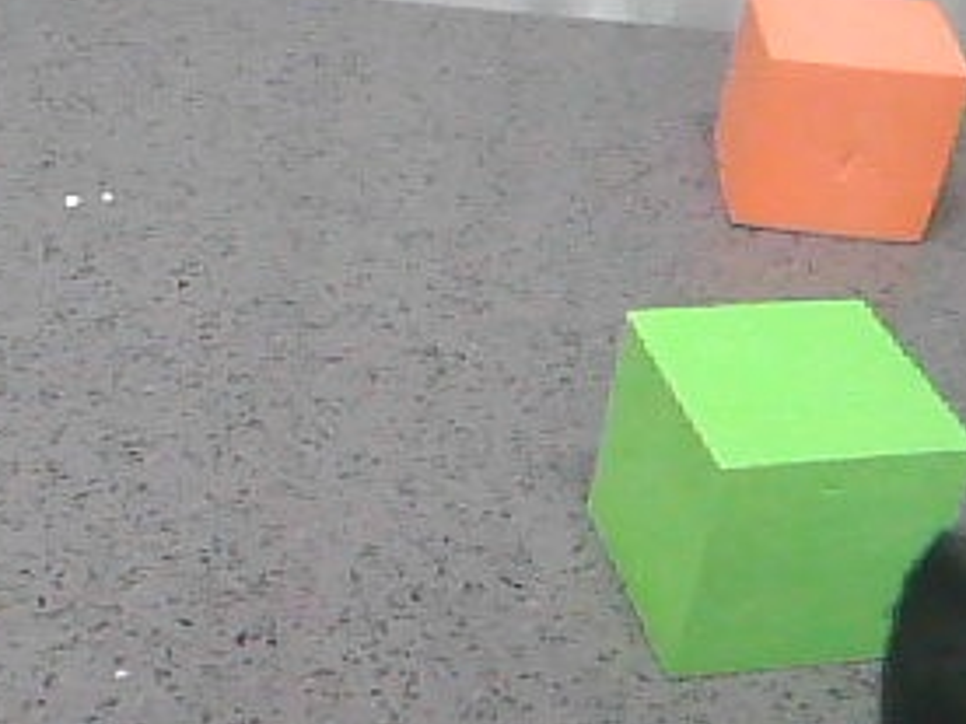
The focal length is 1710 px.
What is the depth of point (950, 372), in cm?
50.0
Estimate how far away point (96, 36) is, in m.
0.645
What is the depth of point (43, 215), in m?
0.539
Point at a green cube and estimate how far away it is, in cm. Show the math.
Pixel: (782, 456)
Edge pixels: (773, 302), (794, 661)
Size in the image = sqrt((794 - 773)**2 + (661 - 302)**2) = 360 px
True size ~ 8.3 cm
Depth = focal length * true size / size in the image = 1710 * 8.3 / 360 = 39.4 cm
